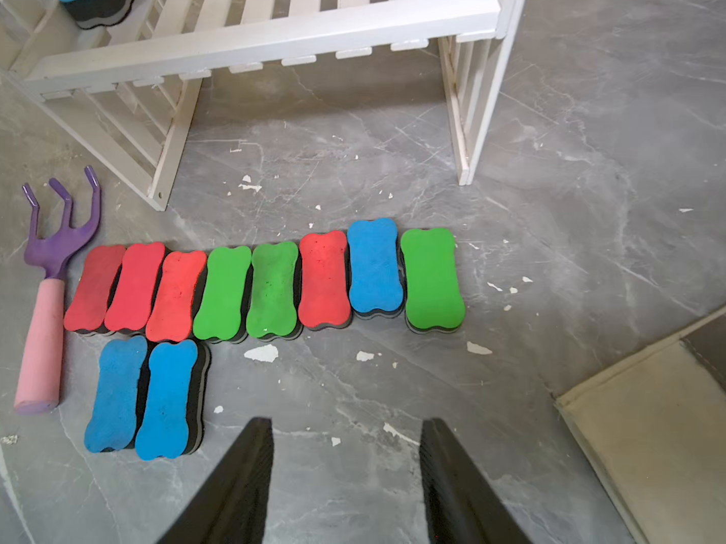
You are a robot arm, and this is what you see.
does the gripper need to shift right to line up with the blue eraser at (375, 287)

Yes.

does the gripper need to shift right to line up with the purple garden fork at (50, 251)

No.

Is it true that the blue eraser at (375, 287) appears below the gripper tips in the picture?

No.

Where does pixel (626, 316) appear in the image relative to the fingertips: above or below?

Above.

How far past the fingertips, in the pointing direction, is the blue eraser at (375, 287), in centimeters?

14.5

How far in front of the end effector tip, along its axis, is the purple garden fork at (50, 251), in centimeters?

21.6

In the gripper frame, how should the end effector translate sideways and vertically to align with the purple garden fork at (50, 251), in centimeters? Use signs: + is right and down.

[-27.1, 6.1]

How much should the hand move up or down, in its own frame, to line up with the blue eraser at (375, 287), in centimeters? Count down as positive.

4.9

